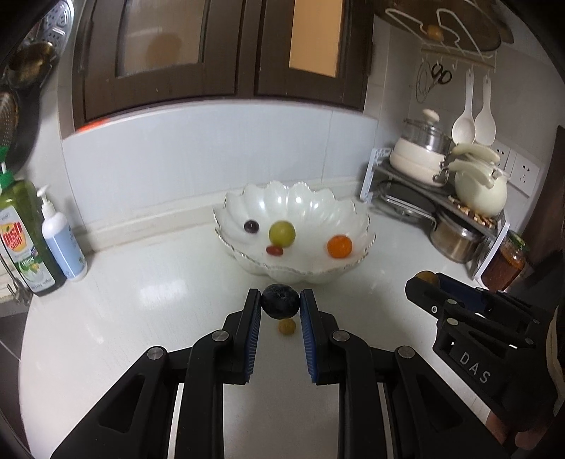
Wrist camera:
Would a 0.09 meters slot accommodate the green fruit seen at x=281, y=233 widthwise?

Yes.

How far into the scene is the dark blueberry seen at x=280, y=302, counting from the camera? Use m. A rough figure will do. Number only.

0.11

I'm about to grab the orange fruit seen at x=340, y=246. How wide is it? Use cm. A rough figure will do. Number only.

5

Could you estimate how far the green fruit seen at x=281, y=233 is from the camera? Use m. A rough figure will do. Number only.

0.38

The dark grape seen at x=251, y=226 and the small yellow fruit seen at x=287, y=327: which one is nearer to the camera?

small yellow fruit

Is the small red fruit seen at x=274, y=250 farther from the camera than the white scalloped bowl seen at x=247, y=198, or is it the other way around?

white scalloped bowl

